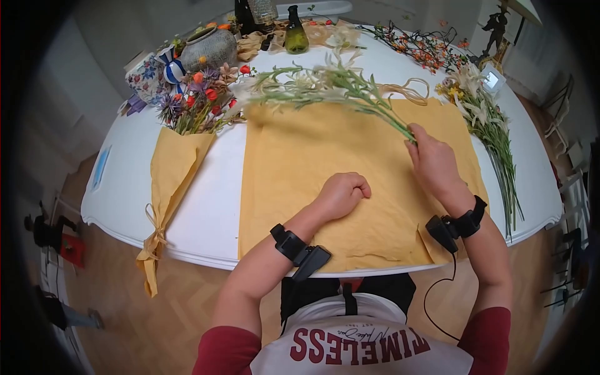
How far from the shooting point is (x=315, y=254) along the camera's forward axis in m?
0.291

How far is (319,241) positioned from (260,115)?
0.321m

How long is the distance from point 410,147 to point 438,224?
0.126 m

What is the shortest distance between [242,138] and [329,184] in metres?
0.254

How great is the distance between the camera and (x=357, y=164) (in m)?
0.378

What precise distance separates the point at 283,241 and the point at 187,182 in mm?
262

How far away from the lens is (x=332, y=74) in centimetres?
34.4

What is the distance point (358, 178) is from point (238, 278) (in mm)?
250

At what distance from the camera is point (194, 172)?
0.375 m

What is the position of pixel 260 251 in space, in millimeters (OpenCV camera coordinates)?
(-74, 99, 273)

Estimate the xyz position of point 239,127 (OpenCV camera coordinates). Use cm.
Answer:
(-18.0, -14.8, 45.8)

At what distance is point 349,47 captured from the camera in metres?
0.578

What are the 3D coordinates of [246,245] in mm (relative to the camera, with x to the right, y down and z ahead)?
(-118, 113, 336)

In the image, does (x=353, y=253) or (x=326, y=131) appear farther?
(x=326, y=131)

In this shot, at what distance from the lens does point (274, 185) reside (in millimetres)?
361

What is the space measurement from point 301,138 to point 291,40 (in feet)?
1.540

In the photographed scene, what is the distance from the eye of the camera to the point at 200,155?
38.5cm

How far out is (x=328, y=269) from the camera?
0.306 meters

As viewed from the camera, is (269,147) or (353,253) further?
(269,147)

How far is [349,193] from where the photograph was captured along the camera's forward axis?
30.1 cm
